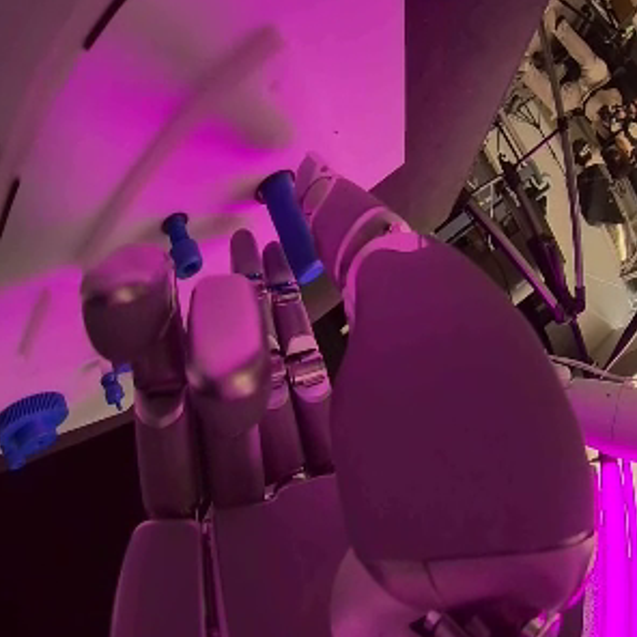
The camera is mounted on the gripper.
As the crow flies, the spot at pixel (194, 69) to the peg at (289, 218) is 65 mm.
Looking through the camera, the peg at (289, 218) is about 125 mm away.
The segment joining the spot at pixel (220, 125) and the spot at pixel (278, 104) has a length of 24 mm.
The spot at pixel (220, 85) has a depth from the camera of 80 mm.
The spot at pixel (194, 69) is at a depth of 71 mm.
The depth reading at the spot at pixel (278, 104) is 101 mm.
